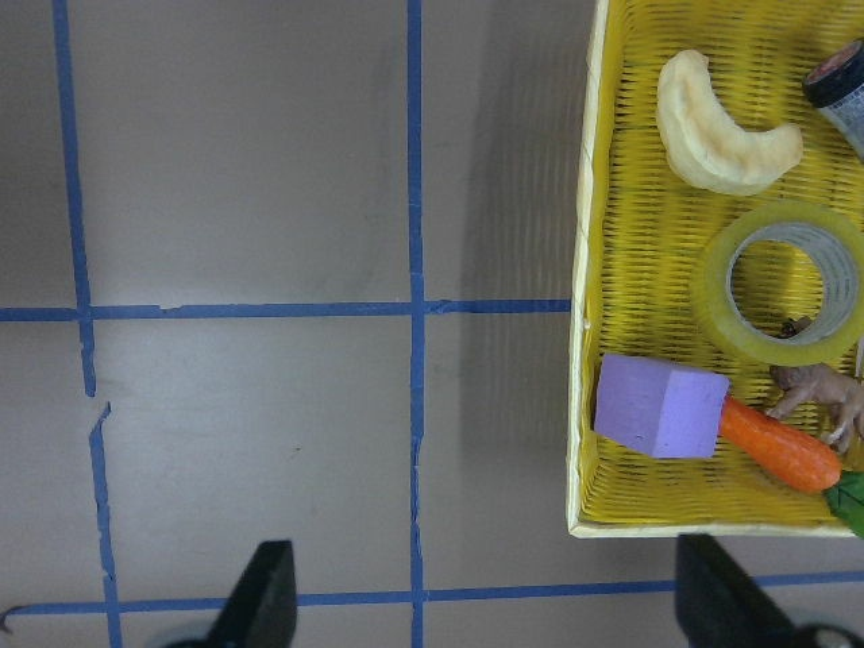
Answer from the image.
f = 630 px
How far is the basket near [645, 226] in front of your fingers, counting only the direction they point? About 12.4 inches, forward only.
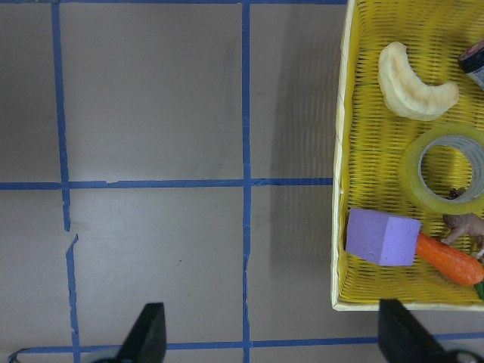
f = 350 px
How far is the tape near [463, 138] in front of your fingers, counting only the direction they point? About 10.8 inches, forward only.
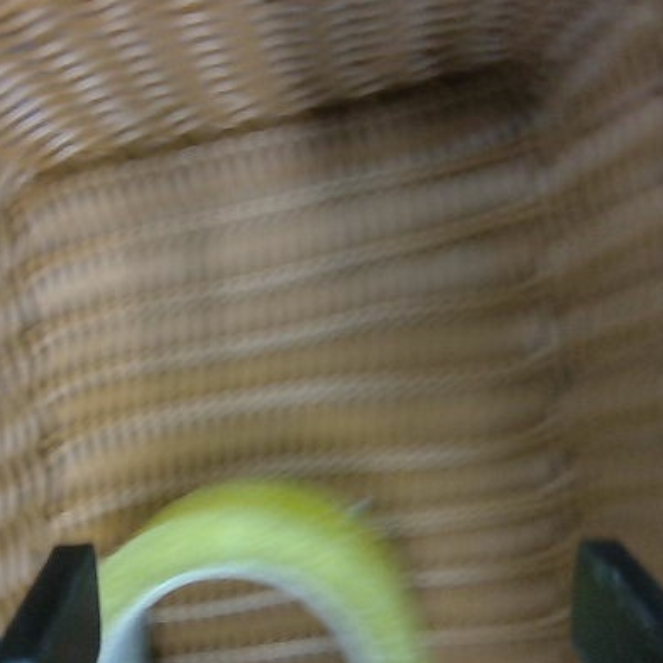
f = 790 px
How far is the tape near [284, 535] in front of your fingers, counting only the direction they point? About 2.4 inches, forward only.
